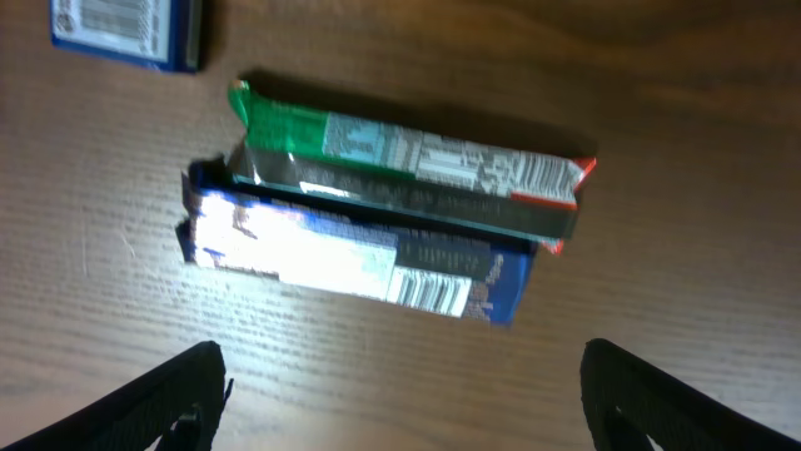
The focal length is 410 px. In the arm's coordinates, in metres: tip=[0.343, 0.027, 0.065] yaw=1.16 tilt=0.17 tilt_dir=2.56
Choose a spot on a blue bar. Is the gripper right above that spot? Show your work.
Blue bar: at (338, 256)
Where the gripper would land: (392, 277)
Offset right in the image ≈ -0.019 m
Offset up in the image ≈ 0.009 m
Image right, in the arm's axes = (cos(yaw), sin(yaw)) = (cos(1.16), sin(1.16)) = (0.399, 0.917)
Image up, in the arm's axes = (-sin(yaw), cos(yaw)) = (-0.917, 0.399)
Move = offset right · image right + offset up · image up = -0.019 · (0.399, 0.917) + 0.009 · (-0.917, 0.399) = (-0.016, -0.014) m
New position = tip + move = (0.343, 0.027) + (-0.016, -0.014) = (0.327, 0.013) m
Distance to move = √((-0.016)² + (-0.014)²) = 0.021 m
Lined up (within 0.02 m)? 0.021 ≥ 0.02, so no
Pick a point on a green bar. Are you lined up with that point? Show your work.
Green bar: at (413, 143)
Where the gripper would land: (392, 277)
Offset right in the image ≈ 0.008 m
Offset up in the image ≈ 0.050 m
Image right, in the arm's axes = (cos(yaw), sin(yaw)) = (cos(1.16), sin(1.16)) = (0.399, 0.917)
Image up, in the arm's axes = (-sin(yaw), cos(yaw)) = (-0.917, 0.399)
Move = offset right · image right + offset up · image up = 0.008 · (0.399, 0.917) + 0.050 · (-0.917, 0.399) = (-0.043, 0.027) m
New position = tip + move = (0.343, 0.027) + (-0.043, 0.027) = (0.300, 0.054) m
Distance to move = √((-0.043)² + 0.027²) = 0.051 m
Lined up (within 0.02 m)? 0.051 ≥ 0.02, so no
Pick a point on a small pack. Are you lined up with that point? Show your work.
Small pack: at (125, 25)
Where the gripper would land: (392, 277)
Offset right in the image ≈ -0.082 m
Offset up in the image ≈ 0.085 m
Image right, in the arm's axes = (cos(yaw), sin(yaw)) = (cos(1.16), sin(1.16)) = (0.399, 0.917)
Image up, in the arm's axes = (-sin(yaw), cos(yaw)) = (-0.917, 0.399)
Move = offset right · image right + offset up · image up = -0.082 · (0.399, 0.917) + 0.085 · (-0.917, 0.399) = (-0.111, -0.041) m
New position = tip + move = (0.343, 0.027) + (-0.111, -0.041) = (0.232, -0.014) m
Distance to move = √((-0.111)² + (-0.041)²) = 0.118 m
Lined up (within 0.02 m)? 0.118 ≥ 0.02, so no
